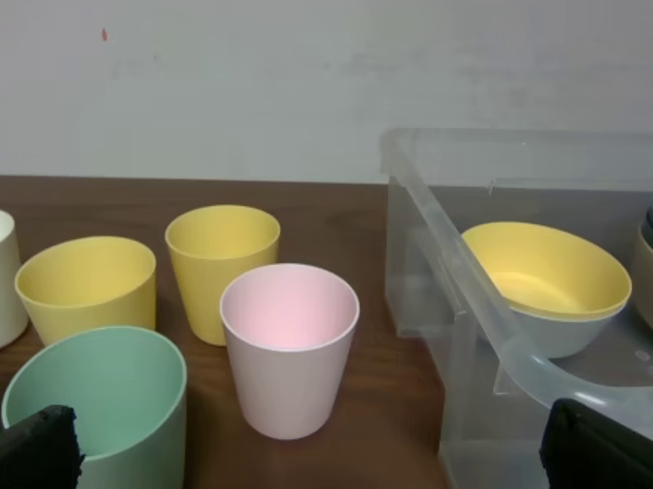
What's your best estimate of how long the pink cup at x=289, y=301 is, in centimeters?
9.9 cm
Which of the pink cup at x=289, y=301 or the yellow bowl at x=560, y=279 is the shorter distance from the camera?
The pink cup
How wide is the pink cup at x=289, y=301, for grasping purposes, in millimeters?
64 mm
